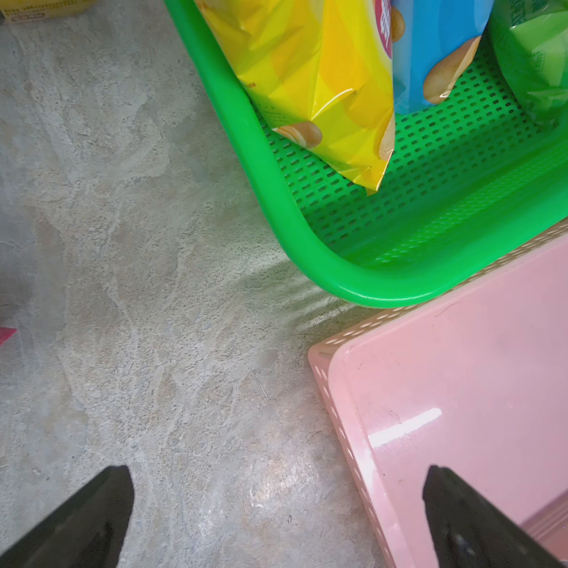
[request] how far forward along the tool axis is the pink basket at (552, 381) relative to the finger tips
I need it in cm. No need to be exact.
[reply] Roughly 16 cm ahead of the tips.
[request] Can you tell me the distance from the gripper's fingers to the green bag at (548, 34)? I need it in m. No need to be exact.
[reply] Roughly 0.29 m.
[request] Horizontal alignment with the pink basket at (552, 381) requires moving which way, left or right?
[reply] Easy: right.
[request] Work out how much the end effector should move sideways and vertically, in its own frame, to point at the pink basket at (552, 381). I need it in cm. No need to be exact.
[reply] Shift 24 cm right and 11 cm down.
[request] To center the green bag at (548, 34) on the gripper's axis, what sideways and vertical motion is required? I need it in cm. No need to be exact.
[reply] Shift 17 cm right and 14 cm up.
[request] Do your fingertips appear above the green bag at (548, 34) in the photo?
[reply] No.
